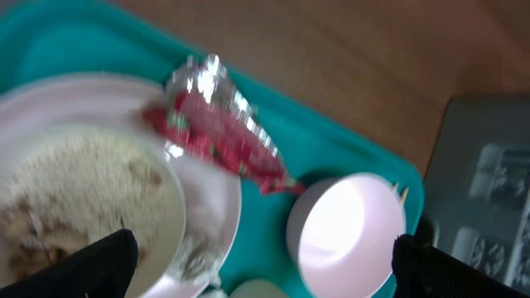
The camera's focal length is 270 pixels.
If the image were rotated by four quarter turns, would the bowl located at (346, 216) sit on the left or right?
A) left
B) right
B
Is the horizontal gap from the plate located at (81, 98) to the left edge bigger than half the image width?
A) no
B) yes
A
